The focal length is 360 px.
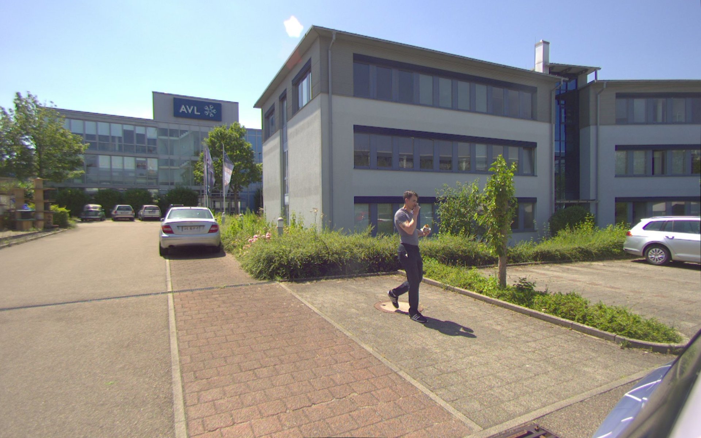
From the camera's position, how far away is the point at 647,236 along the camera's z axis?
11324 millimetres

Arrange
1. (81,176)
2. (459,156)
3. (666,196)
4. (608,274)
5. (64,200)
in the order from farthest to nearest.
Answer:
(81,176) > (64,200) > (666,196) > (459,156) > (608,274)

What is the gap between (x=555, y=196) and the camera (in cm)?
2203

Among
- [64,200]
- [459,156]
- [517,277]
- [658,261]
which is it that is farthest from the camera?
[64,200]

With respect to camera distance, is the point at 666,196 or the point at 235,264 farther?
the point at 666,196

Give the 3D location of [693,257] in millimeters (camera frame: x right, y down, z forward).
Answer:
(9913, 1172, 10347)

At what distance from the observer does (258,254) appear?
7.69 meters

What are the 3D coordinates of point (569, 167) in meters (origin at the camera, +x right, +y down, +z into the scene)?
(15.10, -3.07, 24.49)

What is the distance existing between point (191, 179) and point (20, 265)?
1540 inches

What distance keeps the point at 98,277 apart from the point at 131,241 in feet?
28.3

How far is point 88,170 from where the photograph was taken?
4012cm

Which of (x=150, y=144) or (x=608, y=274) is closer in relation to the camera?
(x=608, y=274)

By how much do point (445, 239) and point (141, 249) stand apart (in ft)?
32.4

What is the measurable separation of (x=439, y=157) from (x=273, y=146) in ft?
37.6

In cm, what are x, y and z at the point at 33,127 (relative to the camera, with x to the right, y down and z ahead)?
(-2578, -690, 2988)

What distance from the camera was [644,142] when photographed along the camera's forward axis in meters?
22.8

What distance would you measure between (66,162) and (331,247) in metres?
33.9

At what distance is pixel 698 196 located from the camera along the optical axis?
2289 centimetres

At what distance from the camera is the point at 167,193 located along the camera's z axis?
139 ft

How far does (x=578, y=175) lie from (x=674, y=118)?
6507 mm

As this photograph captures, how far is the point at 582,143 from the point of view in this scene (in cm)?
2383

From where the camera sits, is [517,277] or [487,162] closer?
[517,277]

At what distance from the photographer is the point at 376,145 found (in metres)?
17.4
